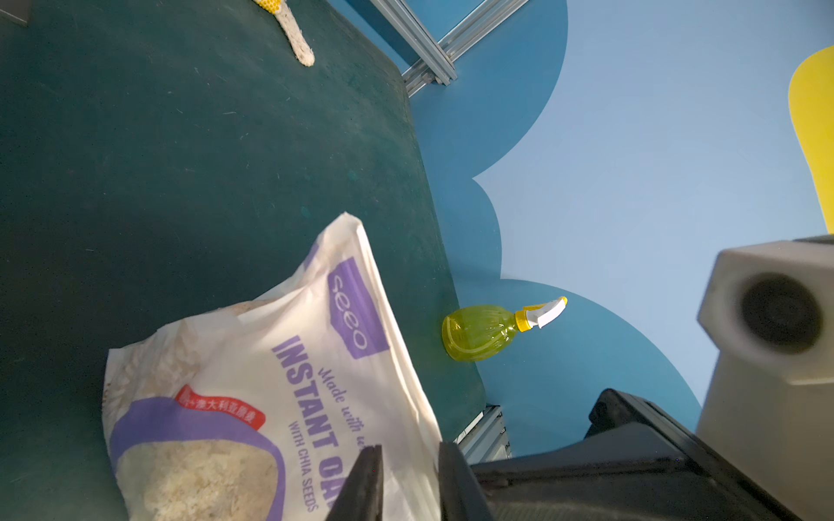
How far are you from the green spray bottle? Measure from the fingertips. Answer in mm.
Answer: 416 mm
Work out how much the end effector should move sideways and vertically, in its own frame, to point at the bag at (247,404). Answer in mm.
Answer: 76 mm left; 20 mm down
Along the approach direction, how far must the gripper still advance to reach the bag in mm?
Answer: 34 mm
